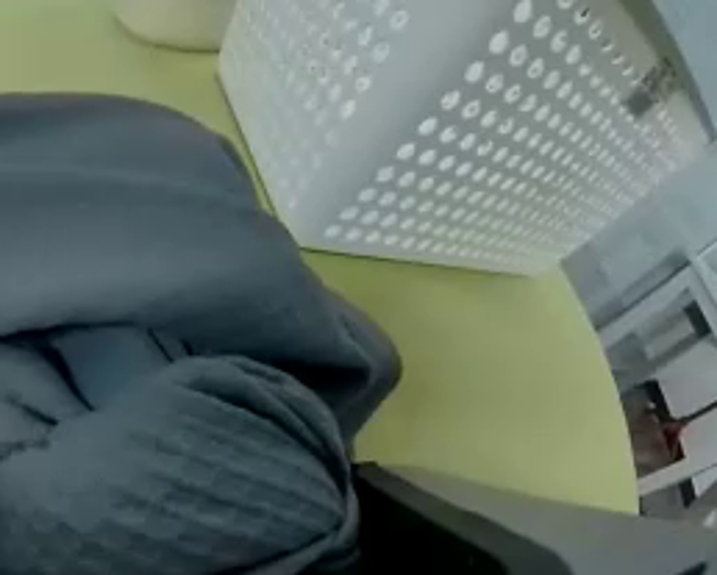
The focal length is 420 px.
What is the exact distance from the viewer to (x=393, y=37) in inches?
6.60

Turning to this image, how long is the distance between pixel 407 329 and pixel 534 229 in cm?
13.4

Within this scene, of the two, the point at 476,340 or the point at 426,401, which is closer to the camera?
the point at 426,401

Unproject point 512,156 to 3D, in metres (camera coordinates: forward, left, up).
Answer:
(0.235, -0.085, 0.067)

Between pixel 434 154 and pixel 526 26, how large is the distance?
0.069 meters

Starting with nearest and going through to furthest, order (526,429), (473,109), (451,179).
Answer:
1. (473,109)
2. (451,179)
3. (526,429)

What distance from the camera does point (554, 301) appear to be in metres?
0.422

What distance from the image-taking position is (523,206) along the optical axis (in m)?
0.289

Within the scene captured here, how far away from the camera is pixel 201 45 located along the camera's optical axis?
1.064 ft

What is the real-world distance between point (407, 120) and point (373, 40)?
0.038m

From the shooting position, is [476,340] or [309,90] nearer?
[309,90]

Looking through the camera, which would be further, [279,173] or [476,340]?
[476,340]

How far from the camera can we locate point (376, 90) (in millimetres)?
178

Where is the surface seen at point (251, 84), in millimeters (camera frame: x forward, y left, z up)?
(262, 63, 138)

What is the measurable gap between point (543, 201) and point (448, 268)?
0.080 m

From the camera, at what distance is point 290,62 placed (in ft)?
0.734

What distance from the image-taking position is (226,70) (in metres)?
0.295

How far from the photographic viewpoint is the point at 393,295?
0.272m

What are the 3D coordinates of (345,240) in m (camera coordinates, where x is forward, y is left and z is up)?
(0.248, 0.007, 0.027)

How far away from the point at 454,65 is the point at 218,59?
0.259m

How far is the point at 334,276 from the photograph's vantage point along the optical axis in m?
0.250

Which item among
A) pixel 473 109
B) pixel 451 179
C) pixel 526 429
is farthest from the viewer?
pixel 526 429

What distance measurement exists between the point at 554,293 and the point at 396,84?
324 millimetres
